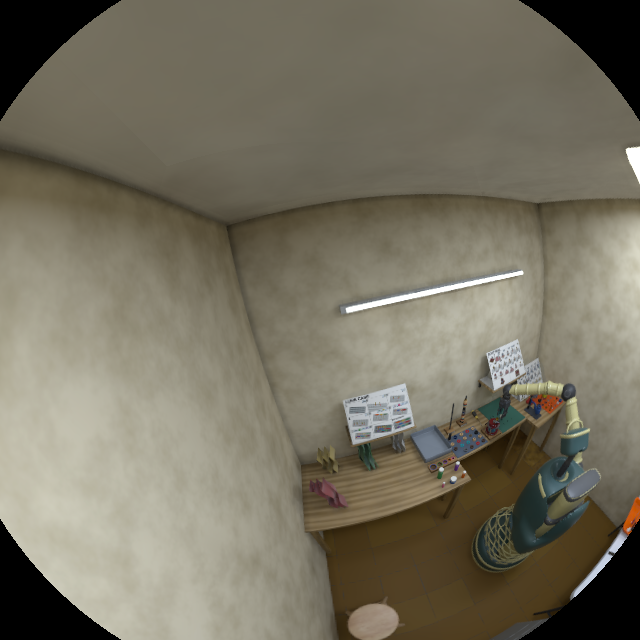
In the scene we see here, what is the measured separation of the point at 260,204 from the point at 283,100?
0.664 metres

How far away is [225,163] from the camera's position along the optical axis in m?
0.419

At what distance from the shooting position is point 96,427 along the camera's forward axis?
0.611ft

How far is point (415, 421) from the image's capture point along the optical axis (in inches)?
60.32

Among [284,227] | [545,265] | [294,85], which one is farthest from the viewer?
[545,265]

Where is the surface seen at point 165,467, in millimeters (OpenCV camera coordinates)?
(-299, 285, 301)

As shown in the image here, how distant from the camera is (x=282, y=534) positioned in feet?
2.213

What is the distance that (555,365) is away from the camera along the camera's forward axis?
1299 millimetres

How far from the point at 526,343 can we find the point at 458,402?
0.917 m

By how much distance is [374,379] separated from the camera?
1.386 m

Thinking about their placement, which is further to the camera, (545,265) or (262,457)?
(545,265)

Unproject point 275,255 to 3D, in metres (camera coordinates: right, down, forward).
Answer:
(-0.233, -0.337, 1.140)

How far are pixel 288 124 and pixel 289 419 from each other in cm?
151.4

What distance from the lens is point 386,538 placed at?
1243 mm

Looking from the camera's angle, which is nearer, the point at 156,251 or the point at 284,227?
the point at 156,251

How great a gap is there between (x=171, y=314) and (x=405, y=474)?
164.3 cm

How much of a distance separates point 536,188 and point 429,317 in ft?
3.726

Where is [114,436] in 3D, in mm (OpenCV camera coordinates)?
(-319, 181, 215)

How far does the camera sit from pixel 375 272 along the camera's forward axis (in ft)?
3.973

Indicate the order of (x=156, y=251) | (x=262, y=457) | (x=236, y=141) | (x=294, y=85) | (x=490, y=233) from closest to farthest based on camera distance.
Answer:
(x=294, y=85) < (x=236, y=141) < (x=156, y=251) < (x=262, y=457) < (x=490, y=233)

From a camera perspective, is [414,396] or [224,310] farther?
[414,396]

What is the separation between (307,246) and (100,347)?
103.9 cm

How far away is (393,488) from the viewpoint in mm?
1164
